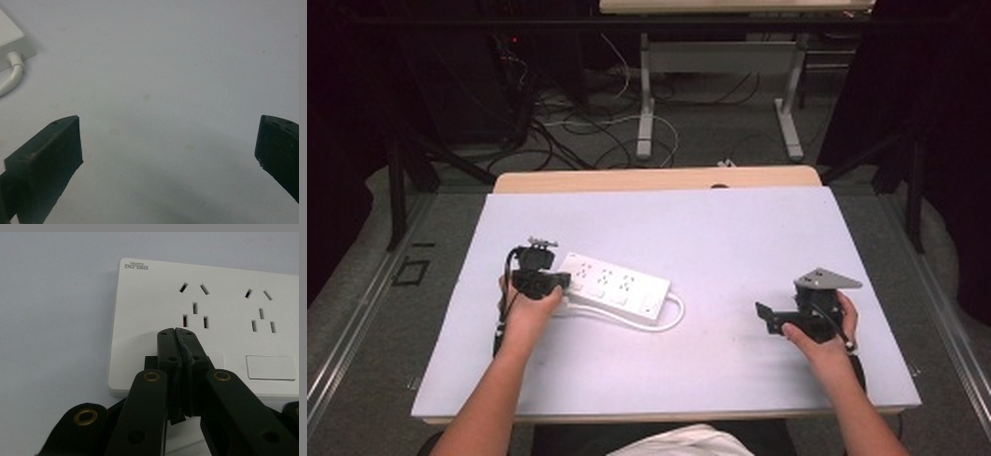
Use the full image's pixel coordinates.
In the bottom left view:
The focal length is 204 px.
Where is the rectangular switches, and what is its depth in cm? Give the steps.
Pixel: (270, 367)
Edges: (271, 379), (271, 356)
Size in pixels = 379 − 356 = 23 px
Physical size ≈ 1.4 cm
Distance = focal length × physical size ÷ size in pixels = 204 × 1.4 ÷ 23 = 12.4 cm
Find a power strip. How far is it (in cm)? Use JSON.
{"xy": [244, 330], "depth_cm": 12.4}
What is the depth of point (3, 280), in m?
0.142
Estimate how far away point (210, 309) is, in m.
0.127
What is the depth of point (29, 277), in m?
0.146
